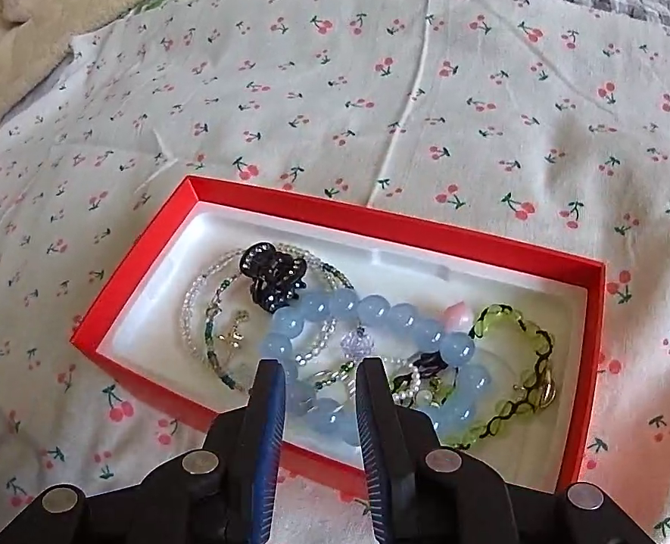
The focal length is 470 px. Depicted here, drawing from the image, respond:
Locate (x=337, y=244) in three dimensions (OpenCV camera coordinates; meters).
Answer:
(0.001, -0.011, 0.183)

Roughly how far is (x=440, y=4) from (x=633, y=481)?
0.311 m

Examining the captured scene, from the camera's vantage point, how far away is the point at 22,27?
1.549 ft

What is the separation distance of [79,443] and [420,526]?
0.595ft

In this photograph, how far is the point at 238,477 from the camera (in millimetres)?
72

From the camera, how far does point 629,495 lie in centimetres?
13.5

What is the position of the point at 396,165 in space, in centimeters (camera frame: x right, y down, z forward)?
(3.4, -5.8, 25.0)

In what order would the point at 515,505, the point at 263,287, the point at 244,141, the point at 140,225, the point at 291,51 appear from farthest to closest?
the point at 291,51, the point at 244,141, the point at 140,225, the point at 263,287, the point at 515,505

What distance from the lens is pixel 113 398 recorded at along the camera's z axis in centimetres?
19.5

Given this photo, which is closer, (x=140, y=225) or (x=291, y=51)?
(x=140, y=225)

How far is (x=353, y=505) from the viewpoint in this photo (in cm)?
16.0

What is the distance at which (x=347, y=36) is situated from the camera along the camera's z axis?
0.315 meters

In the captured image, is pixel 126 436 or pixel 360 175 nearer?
pixel 126 436

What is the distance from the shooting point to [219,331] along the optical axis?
174 mm

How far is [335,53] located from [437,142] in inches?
4.82

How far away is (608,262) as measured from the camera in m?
0.195

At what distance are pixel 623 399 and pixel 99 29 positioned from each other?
1.887 ft

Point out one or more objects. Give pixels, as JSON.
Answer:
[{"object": "clear bead strand", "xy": [188, 308]}, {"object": "pale blue bead bracelet", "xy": [319, 313]}]
